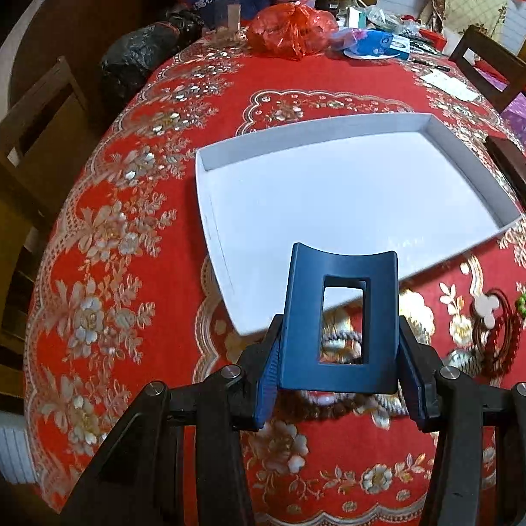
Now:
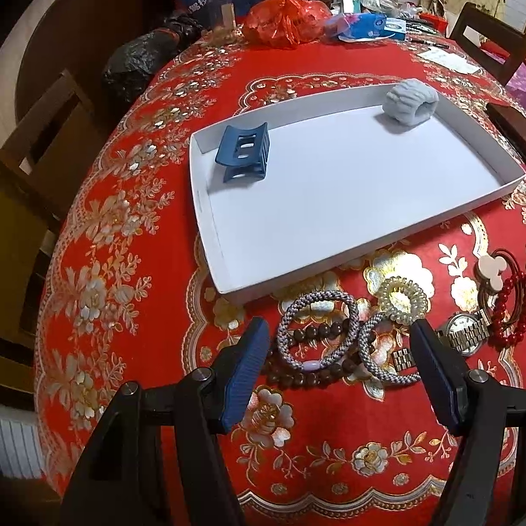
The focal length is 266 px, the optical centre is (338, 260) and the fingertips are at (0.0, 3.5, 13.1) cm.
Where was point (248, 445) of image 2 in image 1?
[264, 472]
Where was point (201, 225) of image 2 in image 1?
[211, 250]
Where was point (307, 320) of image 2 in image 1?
[320, 356]
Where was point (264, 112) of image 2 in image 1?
[272, 133]
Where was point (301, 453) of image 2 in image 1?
[314, 477]
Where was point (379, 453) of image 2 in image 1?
[385, 473]
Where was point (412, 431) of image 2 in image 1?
[413, 453]
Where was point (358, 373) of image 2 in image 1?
[367, 405]
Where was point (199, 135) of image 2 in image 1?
[205, 152]
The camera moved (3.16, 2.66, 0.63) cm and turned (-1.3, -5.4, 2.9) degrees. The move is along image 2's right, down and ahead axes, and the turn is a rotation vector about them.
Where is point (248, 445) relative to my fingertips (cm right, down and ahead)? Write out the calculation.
Match in image 1: (264, 472)
Lens distortion: large, but it has little effect on this depth
Without the rotation = (264, 472) rotated by (1.3, 5.4, -2.9) degrees = (302, 461)
Shift in x = 302 - 248 = 54 px
Pixels from centre = 302 - 338 = -36 px
Depth = (focal length * move right - pixels from centre * move ahead) / shift = (266 * 3.16 - (-36) * 0.63) / 54 = (840.56 - (-22.68)) / 54 = 863.24 / 54 = 16.0 cm
Right of the camera ≈ -6.9 cm
Down from the camera ≈ 14.3 cm
From the fingertips = (right, down, depth) - fingertips = (-6.9, 14.3, 16.0) - (0.0, 3.5, 13.1) = (-6.9, 10.8, 2.9) cm
Between the fingers? no
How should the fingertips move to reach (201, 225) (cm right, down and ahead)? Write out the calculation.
Match in image 1: (211, 250)
Lens distortion: too large to triangulate
Depth by eye ≈ 19.3 cm
Right of the camera ≈ -11.0 cm
Down from the camera ≈ -2.8 cm
From the fingertips = (right, down, depth) - fingertips = (-11.0, -2.8, 19.3) - (0.0, 3.5, 13.1) = (-11.0, -6.3, 6.2) cm
Between the fingers? no
